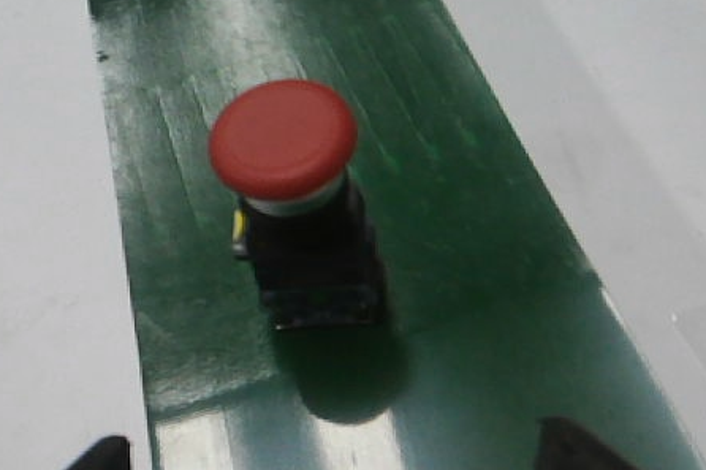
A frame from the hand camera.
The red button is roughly 3.5 centimetres across.
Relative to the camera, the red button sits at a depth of 18.6 centimetres.
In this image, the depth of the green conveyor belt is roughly 22.1 centimetres.
